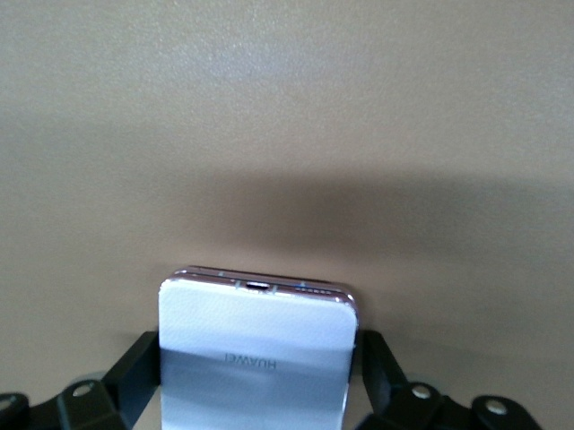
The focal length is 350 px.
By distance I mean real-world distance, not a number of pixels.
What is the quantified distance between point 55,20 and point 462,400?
0.714 feet

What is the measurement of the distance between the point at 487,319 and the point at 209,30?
0.496 ft

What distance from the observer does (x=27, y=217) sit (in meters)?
0.14

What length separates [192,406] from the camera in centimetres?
13.9

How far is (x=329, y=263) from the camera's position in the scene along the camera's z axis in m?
0.14

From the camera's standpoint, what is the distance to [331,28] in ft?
0.38

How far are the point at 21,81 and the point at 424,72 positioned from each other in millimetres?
146

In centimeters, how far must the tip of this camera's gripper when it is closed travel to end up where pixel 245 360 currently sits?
3.3

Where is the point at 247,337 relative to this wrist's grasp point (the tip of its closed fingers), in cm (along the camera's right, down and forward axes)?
(-0.5, -1.5, -3.5)

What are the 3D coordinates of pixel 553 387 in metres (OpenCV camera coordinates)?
(0.109, 0.071, 0.142)

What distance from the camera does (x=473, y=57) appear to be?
4.54 inches

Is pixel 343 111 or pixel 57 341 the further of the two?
pixel 57 341

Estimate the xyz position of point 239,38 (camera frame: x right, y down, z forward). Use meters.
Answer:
(-0.017, -0.062, 0.119)

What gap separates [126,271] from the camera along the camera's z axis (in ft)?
0.47

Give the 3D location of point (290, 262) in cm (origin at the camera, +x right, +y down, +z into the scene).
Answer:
(0.0, 1.8, 13.7)

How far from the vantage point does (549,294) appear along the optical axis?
0.13 m

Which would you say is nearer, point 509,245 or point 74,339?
point 509,245

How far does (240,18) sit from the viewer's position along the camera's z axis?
0.12m

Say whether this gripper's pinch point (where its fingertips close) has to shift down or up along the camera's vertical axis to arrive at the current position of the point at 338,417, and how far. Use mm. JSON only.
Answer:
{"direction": "down", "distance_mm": 19}

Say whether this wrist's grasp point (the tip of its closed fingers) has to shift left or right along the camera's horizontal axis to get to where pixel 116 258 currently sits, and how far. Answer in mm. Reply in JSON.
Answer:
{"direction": "left", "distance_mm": 61}

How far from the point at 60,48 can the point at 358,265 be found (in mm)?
136

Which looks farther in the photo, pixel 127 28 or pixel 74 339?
pixel 74 339

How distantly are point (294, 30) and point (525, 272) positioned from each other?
12.3 cm

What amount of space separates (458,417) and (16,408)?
127mm

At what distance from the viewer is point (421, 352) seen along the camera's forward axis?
14.3 centimetres
